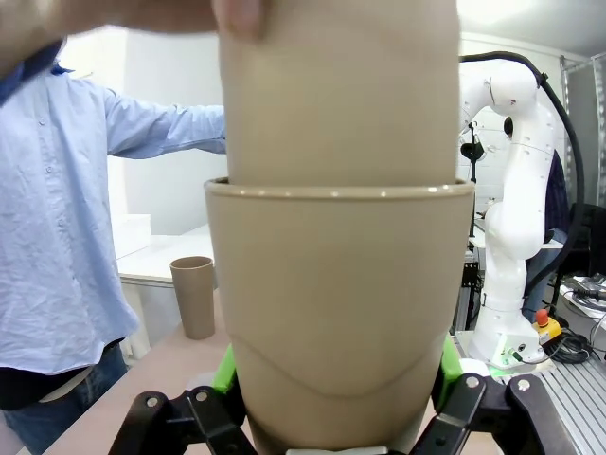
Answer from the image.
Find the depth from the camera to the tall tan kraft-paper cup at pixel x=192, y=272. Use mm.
about 628 mm
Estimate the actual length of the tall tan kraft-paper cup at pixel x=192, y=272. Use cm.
about 17.2 cm
